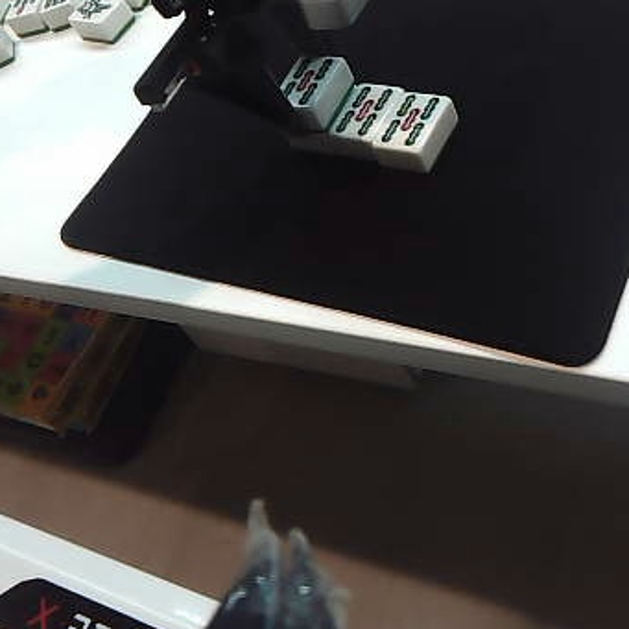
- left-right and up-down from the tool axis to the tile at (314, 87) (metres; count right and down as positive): -0.025, 0.102
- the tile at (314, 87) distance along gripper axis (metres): 0.397
